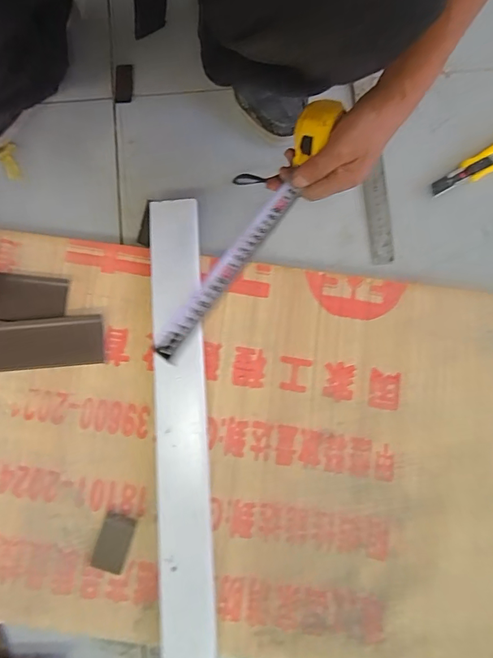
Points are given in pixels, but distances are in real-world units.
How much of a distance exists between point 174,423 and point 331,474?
0.20 meters

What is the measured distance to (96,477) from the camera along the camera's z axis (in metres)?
0.53

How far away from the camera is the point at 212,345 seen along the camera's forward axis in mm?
541

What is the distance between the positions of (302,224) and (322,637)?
47.6 centimetres

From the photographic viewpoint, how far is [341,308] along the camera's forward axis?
1.809 ft

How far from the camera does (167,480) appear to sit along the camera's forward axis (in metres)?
0.52

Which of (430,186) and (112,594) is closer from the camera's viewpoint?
(112,594)

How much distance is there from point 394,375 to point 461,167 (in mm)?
289

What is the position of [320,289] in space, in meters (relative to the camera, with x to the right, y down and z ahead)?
(0.091, -0.051, 0.551)

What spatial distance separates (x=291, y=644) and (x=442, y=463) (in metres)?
0.26

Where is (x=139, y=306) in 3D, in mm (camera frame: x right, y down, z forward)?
(-133, -30, 535)

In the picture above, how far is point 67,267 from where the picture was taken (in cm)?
53.2

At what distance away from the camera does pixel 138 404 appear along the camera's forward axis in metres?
0.54

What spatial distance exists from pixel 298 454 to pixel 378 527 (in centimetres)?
12.1

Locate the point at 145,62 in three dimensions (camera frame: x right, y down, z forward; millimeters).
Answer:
(-138, -363, 552)

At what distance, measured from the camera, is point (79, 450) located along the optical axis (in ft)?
1.74

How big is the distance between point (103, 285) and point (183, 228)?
12.2 centimetres

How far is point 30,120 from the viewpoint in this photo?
0.55 meters

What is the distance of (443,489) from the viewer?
0.55m
